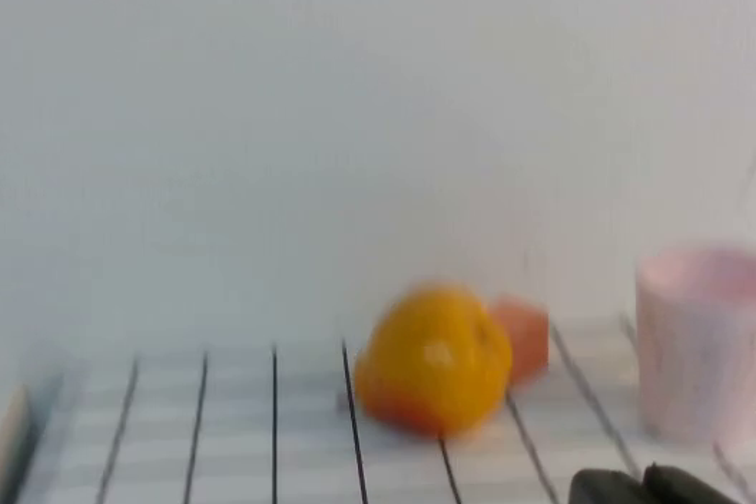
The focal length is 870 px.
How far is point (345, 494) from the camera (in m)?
0.48
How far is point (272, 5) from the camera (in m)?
0.52
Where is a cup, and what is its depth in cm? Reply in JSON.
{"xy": [698, 340], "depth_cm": 46.2}
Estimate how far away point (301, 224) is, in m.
0.59
